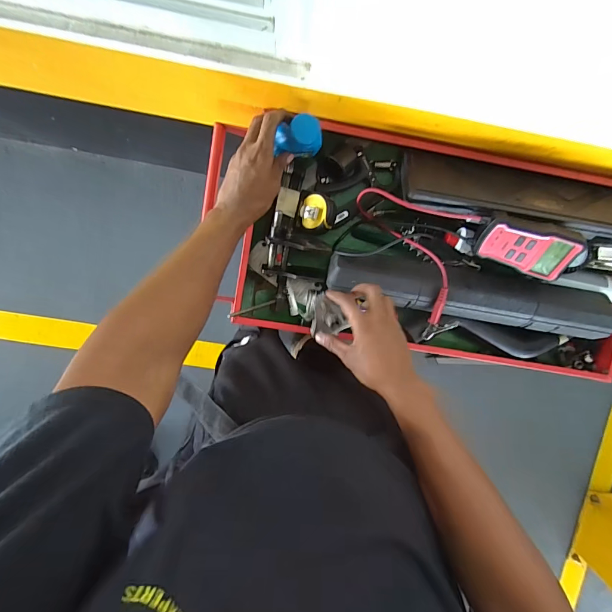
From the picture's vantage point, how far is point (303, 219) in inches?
24.15

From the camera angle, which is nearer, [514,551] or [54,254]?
[514,551]

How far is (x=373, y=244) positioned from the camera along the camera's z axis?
2.142 ft

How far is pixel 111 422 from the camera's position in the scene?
0.229 metres

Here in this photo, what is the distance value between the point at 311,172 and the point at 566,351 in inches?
23.56

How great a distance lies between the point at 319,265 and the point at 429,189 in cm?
22.6

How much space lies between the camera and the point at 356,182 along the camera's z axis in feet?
2.068

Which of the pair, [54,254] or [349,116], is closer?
[349,116]

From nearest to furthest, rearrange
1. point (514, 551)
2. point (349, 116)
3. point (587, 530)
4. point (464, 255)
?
point (514, 551), point (349, 116), point (464, 255), point (587, 530)

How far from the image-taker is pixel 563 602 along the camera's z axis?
30.0 centimetres

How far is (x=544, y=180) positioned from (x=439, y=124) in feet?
0.755

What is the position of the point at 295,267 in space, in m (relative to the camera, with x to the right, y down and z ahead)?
(-0.019, -0.070, 0.660)

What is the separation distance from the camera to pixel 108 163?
1311 mm

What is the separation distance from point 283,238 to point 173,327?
1.007 ft

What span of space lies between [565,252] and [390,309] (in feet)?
0.954

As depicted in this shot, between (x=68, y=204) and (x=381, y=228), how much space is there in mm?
1267

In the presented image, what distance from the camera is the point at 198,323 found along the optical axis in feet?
1.213

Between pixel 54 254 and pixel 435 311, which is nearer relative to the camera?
pixel 435 311

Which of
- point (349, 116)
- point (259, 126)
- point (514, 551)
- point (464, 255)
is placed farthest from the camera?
point (464, 255)

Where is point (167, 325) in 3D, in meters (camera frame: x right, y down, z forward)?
(-0.122, 0.018, 0.322)

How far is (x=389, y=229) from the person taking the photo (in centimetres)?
65.2

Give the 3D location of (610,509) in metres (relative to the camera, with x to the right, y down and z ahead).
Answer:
(1.270, 0.849, 1.521)

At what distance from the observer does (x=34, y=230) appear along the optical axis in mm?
1376
